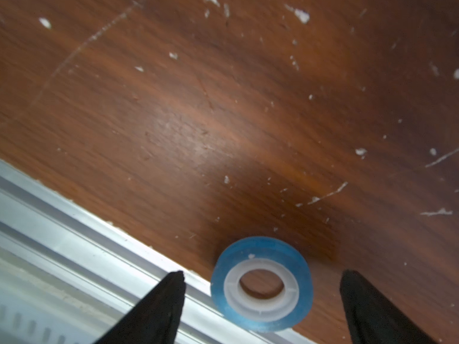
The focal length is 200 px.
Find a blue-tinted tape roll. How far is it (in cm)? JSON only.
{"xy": [264, 247], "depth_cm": 10.1}
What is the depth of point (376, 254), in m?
0.104
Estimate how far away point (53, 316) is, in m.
0.133
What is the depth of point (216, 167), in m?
0.098
